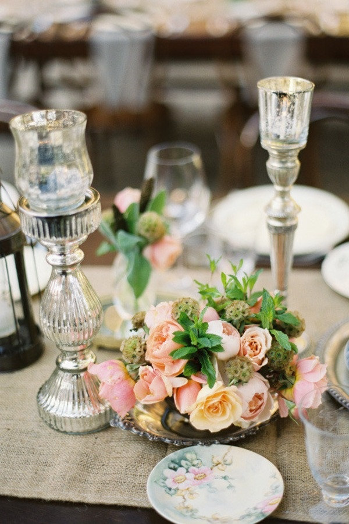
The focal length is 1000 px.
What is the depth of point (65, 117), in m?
1.054
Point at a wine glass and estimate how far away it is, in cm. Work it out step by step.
Pixel: (180, 190)
Edge pixels: (174, 142), (187, 284)
Size in the image = sqrt((187 - 174)^2 + (284 - 142)^2) = 143 px
True size: about 20.7 cm
Distance from the camera = focal length * true size / size in the image = 1000 * 20.7 / 143 = 144.8 cm
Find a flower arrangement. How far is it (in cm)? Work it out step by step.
Pixel: (216, 356)
Edge pixels: (88, 368), (315, 356)
Size in the image = sqrt((315 - 88)^2 + (368 - 356)^2) = 227 px
True size: about 23.2 cm
Distance from the camera = focal length * true size / size in the image = 1000 * 23.2 / 227 = 102.2 cm
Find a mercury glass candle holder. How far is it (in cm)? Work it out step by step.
Pixel: (66, 259)
Edge pixels: (49, 112), (77, 434)
Size in the image = sqrt((77 - 49)^2 + (434 - 112)^2) = 323 px
True size: about 34.0 cm
Distance from the camera = focal length * true size / size in the image = 1000 * 34.0 / 323 = 105.3 cm
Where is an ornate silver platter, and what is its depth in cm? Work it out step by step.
Pixel: (179, 427)
Edge pixels: (111, 421), (274, 417)
Size in the image = sqrt((274 - 111)^2 + (421 - 417)^2) = 163 px
True size: about 17.5 cm
Distance from the camera = focal length * true size / size in the image = 1000 * 17.5 / 163 = 107.4 cm
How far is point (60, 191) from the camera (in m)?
0.990
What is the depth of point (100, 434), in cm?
109.7
